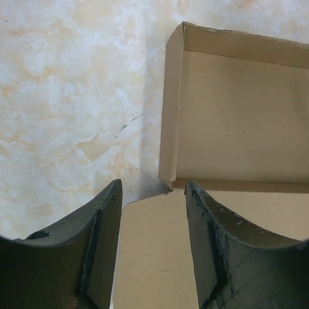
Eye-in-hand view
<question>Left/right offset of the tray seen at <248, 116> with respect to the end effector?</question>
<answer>5.2 in to the right.</answer>
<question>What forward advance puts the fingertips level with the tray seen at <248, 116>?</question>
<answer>The tray seen at <248, 116>: 7.8 in.</answer>
